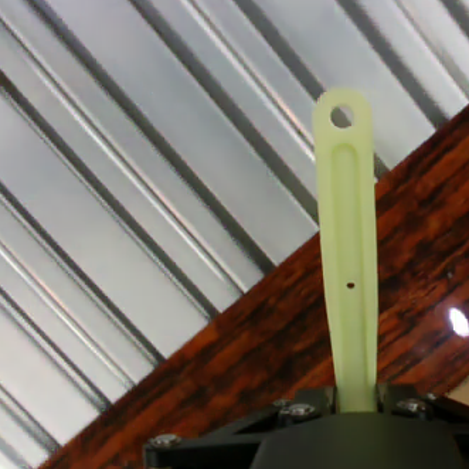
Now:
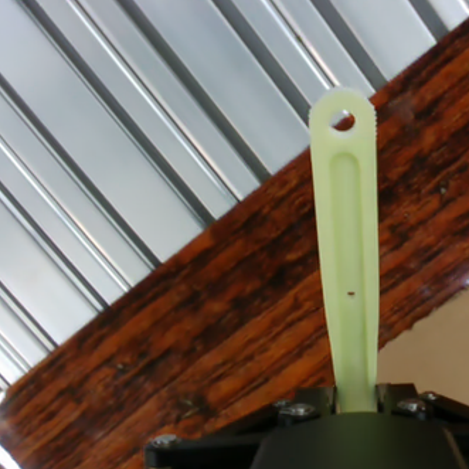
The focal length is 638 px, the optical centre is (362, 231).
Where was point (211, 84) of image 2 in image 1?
[212, 179]
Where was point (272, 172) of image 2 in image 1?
[277, 263]
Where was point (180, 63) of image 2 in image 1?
[180, 159]
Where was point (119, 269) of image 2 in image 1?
[121, 366]
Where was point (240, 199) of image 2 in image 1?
[245, 291]
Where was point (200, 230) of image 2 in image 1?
[204, 323]
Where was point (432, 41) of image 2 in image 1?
[432, 130]
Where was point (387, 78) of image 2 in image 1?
[389, 167]
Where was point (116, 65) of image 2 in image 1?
[115, 164]
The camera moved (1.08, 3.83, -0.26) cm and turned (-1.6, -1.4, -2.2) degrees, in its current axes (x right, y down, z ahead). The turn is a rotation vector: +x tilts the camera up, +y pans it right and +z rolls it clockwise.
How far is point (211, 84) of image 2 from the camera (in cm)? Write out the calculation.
In image 1: (212, 179)
Lens distortion: small
Without the rotation = (212, 179) rotated by (1.6, 1.4, 2.2) degrees = (230, 156)
Disparity in y = 156 - 84 = 72 px
Pixels from centre = 156 - 231 = -75 px
Depth = (focal length * move down - pixels from centre * move ahead) / disparity = (638 * 3.83 - (-75) * (-0.26)) / 72 = (2443.54 - 19.5) / 72 = 2424.04 / 72 = 33.7 cm
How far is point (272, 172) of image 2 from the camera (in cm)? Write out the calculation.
In image 1: (277, 263)
Lens distortion: small
Without the rotation = (277, 263) rotated by (1.6, 1.4, 2.2) degrees = (292, 242)
Disparity in y = 242 - 172 = 70 px
Pixels from centre = 242 - 231 = 11 px
Depth = (focal length * move down - pixels from centre * move ahead) / disparity = (638 * 3.83 - 11 * (-0.26)) / 70 = (2443.54 - (-2.86)) / 70 = 2446.4 / 70 = 34.9 cm
